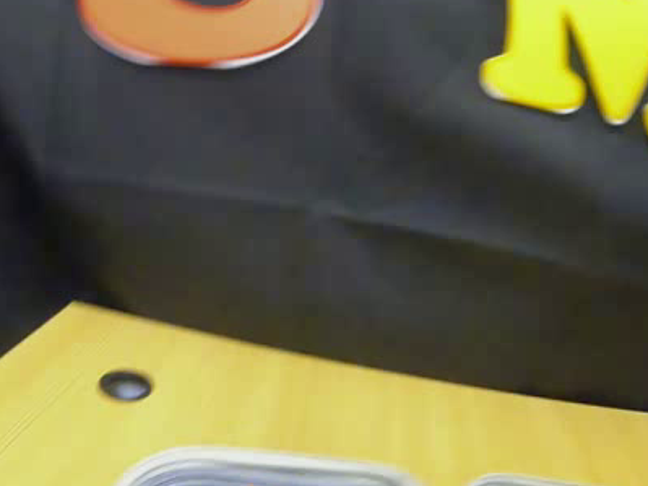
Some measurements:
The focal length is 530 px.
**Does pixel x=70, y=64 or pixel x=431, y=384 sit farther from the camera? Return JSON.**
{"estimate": "pixel x=431, y=384"}

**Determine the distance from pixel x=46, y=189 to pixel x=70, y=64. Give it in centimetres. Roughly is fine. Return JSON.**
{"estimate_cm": 16}

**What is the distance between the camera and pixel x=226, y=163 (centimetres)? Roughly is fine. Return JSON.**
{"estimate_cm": 49}

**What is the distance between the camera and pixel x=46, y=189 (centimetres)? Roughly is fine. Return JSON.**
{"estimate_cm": 49}

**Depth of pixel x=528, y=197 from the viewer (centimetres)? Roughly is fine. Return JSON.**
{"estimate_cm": 49}

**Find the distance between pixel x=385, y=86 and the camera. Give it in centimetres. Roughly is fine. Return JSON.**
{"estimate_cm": 47}

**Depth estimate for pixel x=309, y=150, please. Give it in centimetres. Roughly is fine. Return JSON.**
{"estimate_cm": 49}

